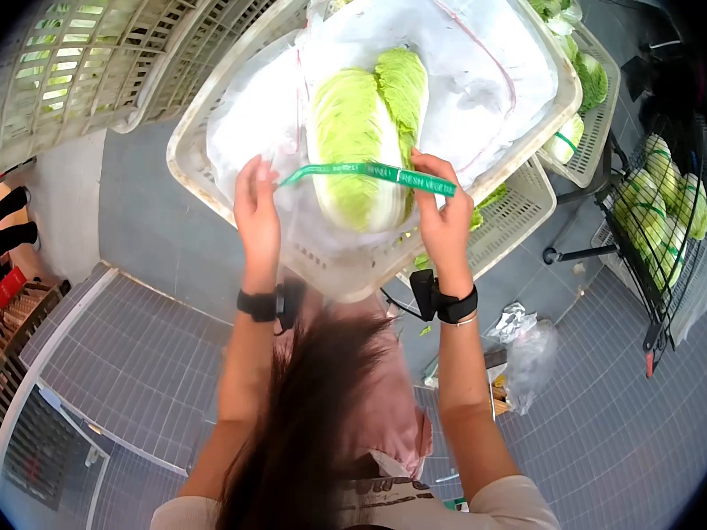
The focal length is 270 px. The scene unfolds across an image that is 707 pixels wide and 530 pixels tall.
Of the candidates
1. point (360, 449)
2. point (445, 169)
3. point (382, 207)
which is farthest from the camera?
point (360, 449)

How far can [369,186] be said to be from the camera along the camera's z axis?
0.976ft

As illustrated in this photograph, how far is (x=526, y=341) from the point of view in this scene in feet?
5.092

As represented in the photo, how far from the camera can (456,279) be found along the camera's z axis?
0.994 feet

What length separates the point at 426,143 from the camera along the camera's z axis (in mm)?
355

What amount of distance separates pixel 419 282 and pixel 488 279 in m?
1.253

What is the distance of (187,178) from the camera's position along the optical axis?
344mm

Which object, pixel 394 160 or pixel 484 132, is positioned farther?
pixel 484 132

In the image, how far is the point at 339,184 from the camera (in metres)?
0.295

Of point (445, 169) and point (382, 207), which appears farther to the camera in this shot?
point (382, 207)

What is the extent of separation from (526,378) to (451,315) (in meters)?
1.669

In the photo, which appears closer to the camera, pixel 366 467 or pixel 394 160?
pixel 394 160

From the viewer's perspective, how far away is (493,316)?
4.991 ft

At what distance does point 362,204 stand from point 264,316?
18.6cm

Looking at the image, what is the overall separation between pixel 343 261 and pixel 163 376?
3.570 ft

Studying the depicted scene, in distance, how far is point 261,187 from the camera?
296 mm

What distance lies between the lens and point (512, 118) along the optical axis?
0.310 metres

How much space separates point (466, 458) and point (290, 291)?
0.321m

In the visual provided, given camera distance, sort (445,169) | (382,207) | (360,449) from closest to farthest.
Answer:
(445,169), (382,207), (360,449)

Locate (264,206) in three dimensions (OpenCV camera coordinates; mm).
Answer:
(-104, -69, 301)

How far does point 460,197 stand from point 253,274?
0.252 metres

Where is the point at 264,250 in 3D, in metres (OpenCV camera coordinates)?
(-0.106, -0.018, 0.311)

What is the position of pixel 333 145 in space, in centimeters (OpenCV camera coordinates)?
(-2.0, -12.8, 27.1)
